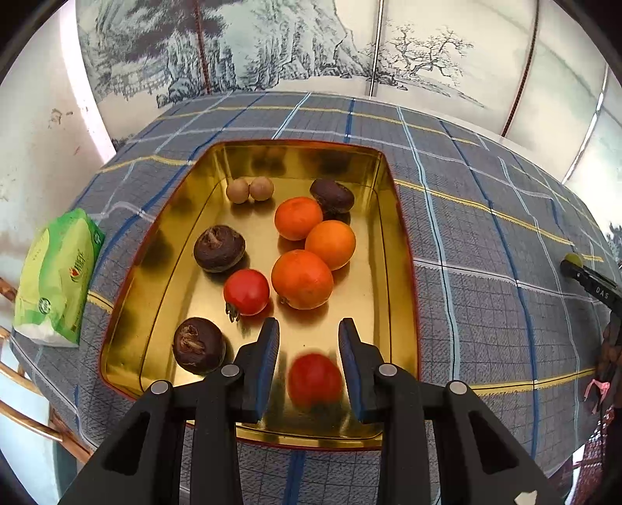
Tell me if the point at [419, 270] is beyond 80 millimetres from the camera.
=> Yes.
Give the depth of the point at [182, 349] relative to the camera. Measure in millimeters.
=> I'd estimate 126 millimetres.
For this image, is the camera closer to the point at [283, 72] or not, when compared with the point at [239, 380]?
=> No.
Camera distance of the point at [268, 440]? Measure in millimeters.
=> The depth is 85 millimetres.
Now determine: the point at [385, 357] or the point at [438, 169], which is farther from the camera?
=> The point at [438, 169] is more distant.
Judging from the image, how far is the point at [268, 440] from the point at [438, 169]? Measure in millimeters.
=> 353 millimetres
